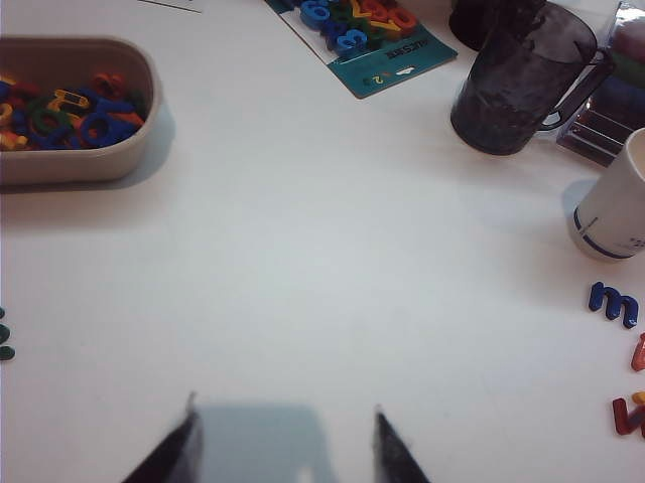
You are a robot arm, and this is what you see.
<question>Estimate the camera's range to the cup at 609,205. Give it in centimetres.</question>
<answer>The depth is 32.3 cm.</answer>
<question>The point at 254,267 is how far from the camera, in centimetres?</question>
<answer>About 31.0 cm from the camera.</answer>
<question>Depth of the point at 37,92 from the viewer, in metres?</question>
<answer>Looks like 0.334 m.</answer>
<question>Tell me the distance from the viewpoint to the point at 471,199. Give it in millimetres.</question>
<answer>Roughly 370 mm.</answer>
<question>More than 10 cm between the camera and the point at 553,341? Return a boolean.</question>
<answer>True</answer>
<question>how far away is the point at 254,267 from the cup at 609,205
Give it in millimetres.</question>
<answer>Close to 251 mm.</answer>
